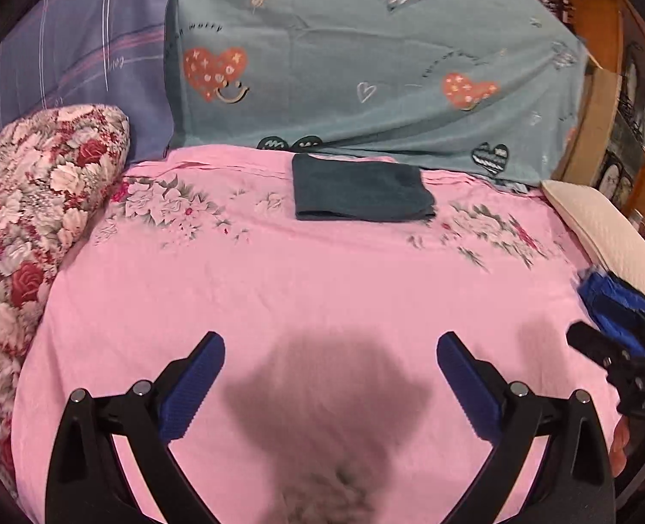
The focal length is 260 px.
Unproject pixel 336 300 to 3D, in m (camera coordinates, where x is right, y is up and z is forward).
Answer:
(0.017, -0.045, 0.310)

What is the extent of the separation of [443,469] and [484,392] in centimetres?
18.9

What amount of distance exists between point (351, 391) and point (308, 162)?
0.411 metres

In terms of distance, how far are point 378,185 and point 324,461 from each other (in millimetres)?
428

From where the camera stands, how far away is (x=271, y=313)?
0.288 meters

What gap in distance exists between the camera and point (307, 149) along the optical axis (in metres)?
0.544

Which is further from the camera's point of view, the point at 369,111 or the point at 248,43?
the point at 369,111

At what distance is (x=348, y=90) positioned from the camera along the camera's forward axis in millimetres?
484

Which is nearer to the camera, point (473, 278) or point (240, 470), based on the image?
point (240, 470)

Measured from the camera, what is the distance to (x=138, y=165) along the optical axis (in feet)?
1.496

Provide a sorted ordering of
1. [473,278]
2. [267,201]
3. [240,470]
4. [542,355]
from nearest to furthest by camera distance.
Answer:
[240,470] < [542,355] < [473,278] < [267,201]

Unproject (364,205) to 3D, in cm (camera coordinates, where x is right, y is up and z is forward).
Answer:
(6.8, 9.3, 42.7)

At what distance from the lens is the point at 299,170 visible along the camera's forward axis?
0.471 m

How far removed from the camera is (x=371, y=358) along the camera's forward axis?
260mm

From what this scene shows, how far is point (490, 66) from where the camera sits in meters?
0.420

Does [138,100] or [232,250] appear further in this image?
[138,100]

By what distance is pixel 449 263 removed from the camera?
37.7 centimetres

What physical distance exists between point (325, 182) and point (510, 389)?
1.425 ft

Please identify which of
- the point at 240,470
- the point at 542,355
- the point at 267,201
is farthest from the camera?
the point at 267,201

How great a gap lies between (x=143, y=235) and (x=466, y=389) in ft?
1.450

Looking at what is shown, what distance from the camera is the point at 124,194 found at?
0.408 m

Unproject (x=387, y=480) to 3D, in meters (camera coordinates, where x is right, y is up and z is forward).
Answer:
(0.053, -0.187, 0.162)

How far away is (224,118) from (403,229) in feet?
1.539
